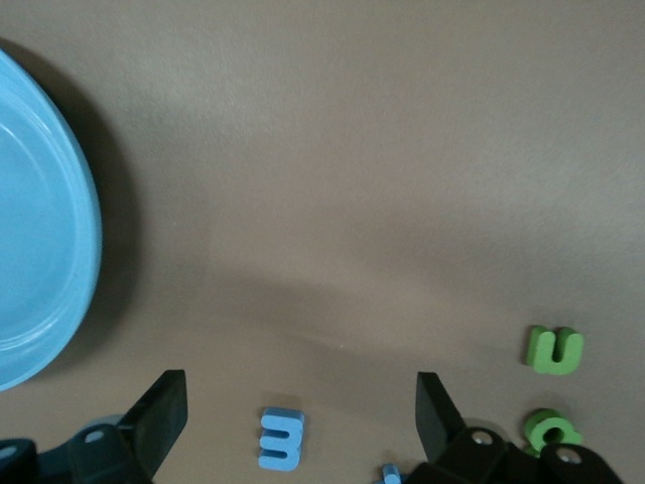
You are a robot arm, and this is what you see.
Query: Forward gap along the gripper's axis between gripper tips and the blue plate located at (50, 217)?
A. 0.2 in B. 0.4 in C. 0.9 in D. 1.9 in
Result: D
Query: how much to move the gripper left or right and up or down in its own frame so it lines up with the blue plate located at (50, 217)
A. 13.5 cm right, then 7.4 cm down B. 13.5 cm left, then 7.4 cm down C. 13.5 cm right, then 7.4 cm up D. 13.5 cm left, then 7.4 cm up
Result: D
